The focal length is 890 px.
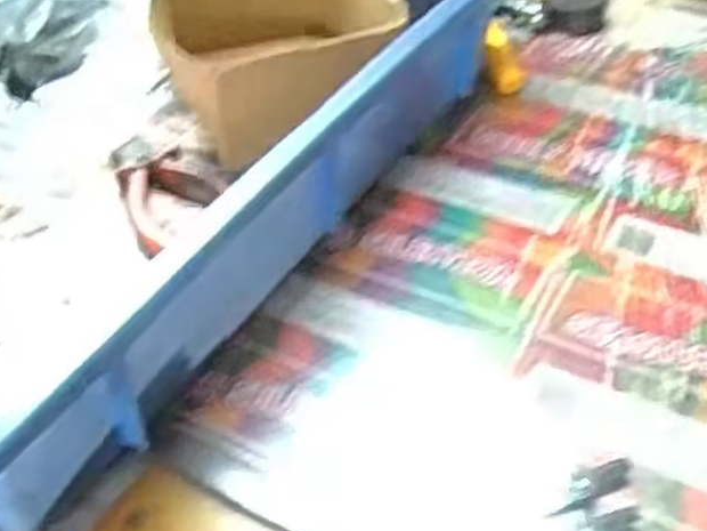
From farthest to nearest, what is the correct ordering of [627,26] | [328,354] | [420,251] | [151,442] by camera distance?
[627,26] > [420,251] > [328,354] > [151,442]

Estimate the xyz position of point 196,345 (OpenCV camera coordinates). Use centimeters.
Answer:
(-6.7, 3.4, 37.5)

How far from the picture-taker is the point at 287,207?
39.6 centimetres

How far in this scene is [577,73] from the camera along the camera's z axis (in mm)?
566

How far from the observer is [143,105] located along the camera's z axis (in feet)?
1.771

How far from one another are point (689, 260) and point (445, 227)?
0.385ft

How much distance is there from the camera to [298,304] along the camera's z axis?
1.393ft

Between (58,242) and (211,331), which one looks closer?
(211,331)

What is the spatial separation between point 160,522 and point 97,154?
245 millimetres

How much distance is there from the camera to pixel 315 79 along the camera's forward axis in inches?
18.79

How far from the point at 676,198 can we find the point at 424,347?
0.168 metres

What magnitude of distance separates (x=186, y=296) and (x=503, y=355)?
143 mm

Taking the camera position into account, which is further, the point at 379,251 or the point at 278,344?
the point at 379,251

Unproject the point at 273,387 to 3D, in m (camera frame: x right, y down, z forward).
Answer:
(-0.035, 0.053, 0.386)

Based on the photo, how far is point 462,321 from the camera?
0.414m

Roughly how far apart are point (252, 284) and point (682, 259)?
0.679 ft

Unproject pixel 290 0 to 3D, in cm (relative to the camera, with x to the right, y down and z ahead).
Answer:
(-4.3, -17.7, 59.4)

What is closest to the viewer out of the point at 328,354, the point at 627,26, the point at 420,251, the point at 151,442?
the point at 151,442

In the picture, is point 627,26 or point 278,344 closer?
point 278,344

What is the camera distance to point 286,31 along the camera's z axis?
2.010 ft

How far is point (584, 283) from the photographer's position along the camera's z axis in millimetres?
427

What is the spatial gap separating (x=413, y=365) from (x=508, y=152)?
0.170 meters

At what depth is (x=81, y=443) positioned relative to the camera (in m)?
0.323
